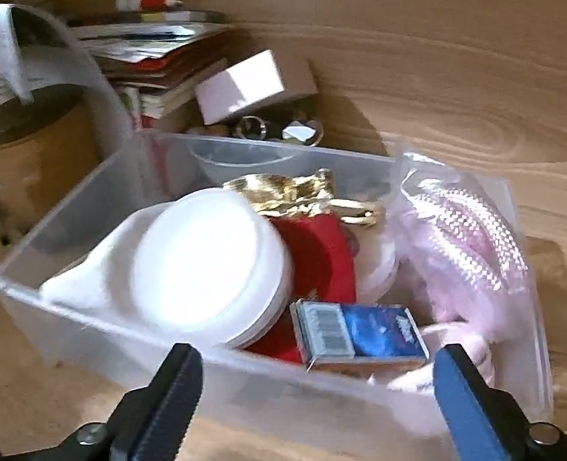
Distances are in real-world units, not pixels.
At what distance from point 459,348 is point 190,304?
3.77 inches

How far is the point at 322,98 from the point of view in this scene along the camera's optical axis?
1.131 feet

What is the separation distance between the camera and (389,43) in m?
0.295

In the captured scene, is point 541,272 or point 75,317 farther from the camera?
point 541,272

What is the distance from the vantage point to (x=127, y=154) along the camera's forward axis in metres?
0.270

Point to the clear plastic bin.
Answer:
[256,393]

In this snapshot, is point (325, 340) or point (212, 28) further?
point (212, 28)

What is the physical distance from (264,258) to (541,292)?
21.4 centimetres

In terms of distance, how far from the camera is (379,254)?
0.622 feet

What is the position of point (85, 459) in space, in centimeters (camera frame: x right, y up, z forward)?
(-3.8, -4.2, 6.3)

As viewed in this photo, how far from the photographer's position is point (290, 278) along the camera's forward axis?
167 mm

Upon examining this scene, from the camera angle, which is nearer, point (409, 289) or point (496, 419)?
point (496, 419)

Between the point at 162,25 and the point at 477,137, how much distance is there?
26.7 cm

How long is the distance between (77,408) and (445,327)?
20.0 cm

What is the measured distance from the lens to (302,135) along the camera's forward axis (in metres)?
0.304

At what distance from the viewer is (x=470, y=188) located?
14.8 centimetres

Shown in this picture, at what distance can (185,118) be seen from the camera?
31.2 cm

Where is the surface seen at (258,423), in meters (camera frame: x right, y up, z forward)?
(-0.013, -0.090, 0.179)
